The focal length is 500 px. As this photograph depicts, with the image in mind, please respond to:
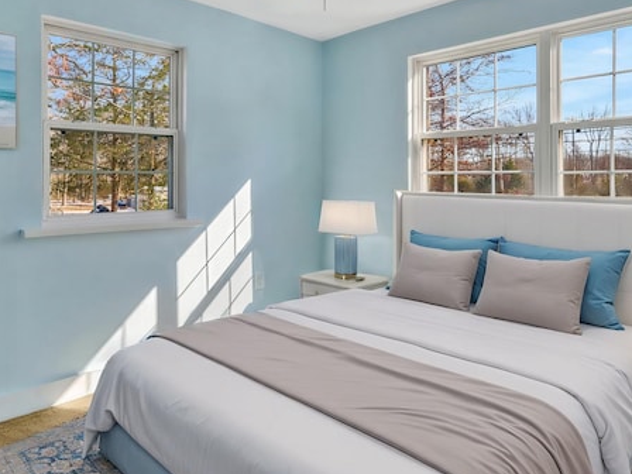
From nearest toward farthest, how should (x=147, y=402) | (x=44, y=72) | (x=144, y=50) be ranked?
(x=147, y=402), (x=44, y=72), (x=144, y=50)

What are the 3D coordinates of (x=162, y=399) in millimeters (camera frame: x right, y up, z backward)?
(-557, -590, -1812)

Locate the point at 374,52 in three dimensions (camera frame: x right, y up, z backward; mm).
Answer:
(468, 1487, -4030)

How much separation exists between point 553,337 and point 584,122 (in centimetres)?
150

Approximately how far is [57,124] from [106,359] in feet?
4.87

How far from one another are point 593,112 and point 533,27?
640 mm

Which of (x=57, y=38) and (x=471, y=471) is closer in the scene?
(x=471, y=471)

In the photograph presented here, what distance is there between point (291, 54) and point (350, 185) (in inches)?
47.9

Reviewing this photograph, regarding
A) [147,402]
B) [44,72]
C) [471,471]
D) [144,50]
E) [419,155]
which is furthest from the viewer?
[419,155]

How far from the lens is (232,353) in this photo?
2084 mm

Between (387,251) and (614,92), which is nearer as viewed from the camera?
(614,92)

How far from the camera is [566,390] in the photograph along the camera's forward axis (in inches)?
71.4

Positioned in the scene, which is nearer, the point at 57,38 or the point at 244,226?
the point at 57,38

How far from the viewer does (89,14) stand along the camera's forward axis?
114 inches

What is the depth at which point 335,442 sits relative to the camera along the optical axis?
56.1 inches

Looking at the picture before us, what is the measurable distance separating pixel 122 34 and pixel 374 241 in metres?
2.42

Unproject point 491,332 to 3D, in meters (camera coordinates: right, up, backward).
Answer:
(0.82, -0.44, -2.43)

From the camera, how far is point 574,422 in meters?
1.69

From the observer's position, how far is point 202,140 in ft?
11.7

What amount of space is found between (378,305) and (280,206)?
62.3 inches

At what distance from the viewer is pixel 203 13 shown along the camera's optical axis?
11.5 ft

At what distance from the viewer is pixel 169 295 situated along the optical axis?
3473mm

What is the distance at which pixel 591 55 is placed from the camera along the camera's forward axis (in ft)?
10.2
